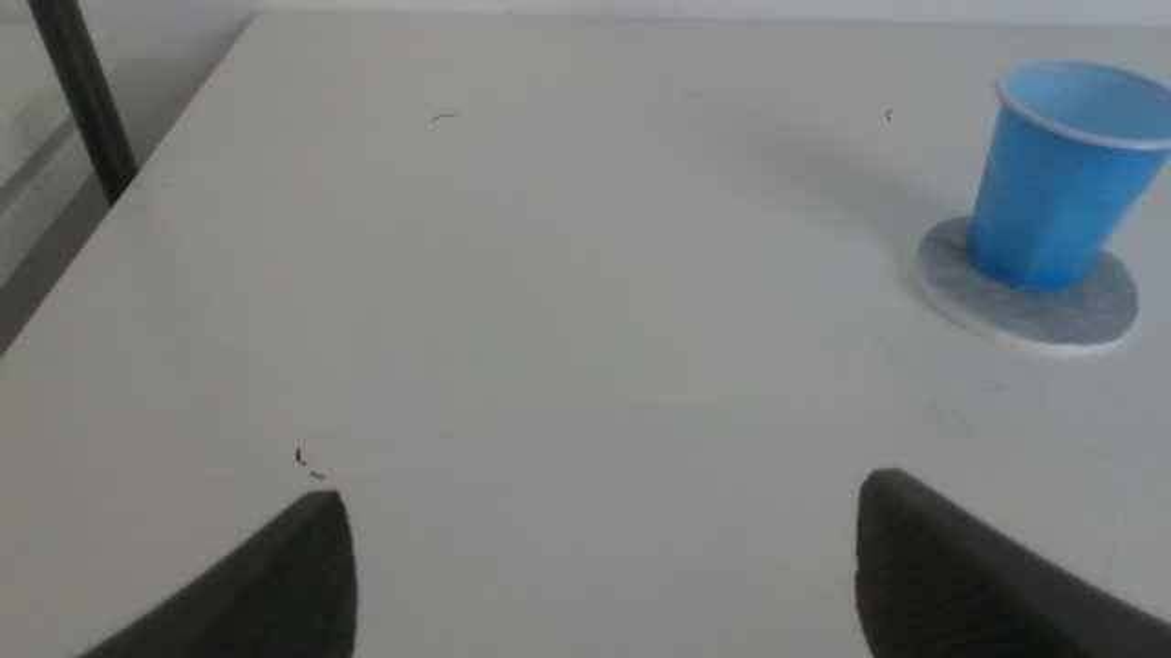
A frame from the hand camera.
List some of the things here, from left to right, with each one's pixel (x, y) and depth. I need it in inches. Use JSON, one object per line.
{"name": "blue plastic cup", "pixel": [1073, 145], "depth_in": 11.6}
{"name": "gray round coaster", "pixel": [1102, 307], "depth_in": 13.1}

